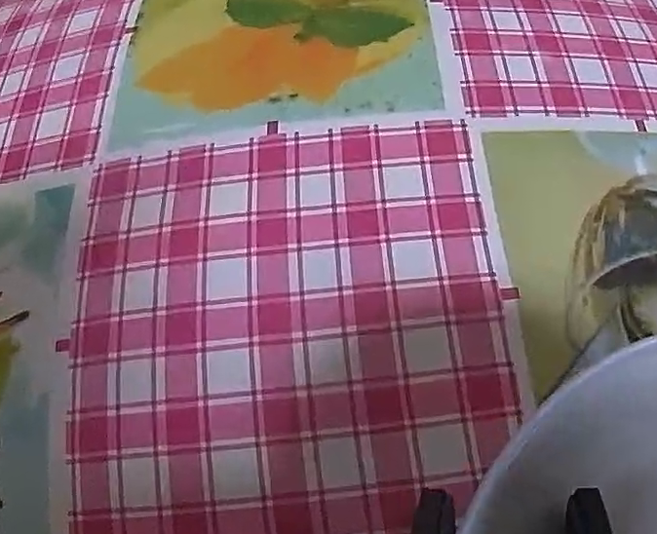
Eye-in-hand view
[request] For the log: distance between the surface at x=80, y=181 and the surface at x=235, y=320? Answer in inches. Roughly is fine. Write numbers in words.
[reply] three inches
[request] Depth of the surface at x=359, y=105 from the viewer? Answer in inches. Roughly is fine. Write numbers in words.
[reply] seven inches
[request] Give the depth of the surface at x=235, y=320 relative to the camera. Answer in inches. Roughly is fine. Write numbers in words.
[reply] six inches
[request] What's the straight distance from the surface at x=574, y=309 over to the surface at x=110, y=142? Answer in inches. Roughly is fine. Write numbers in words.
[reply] six inches
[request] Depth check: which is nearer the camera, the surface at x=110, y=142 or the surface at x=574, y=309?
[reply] the surface at x=574, y=309
